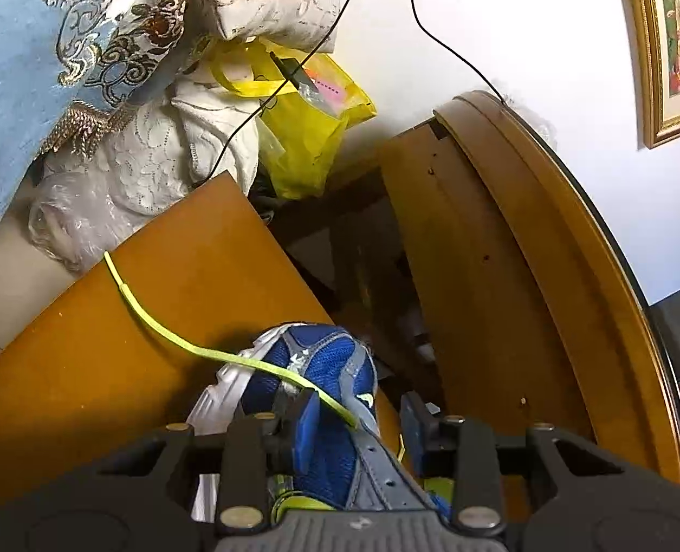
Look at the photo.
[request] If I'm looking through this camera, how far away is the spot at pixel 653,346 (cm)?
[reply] 26.5 cm
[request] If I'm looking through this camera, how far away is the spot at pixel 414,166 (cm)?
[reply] 71.6 cm
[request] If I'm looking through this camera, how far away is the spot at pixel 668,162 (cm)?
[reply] 109.7 cm
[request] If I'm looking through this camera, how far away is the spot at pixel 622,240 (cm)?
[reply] 141.2 cm
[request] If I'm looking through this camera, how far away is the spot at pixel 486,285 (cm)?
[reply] 48.6 cm
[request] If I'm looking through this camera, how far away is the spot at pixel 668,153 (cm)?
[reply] 106.5 cm
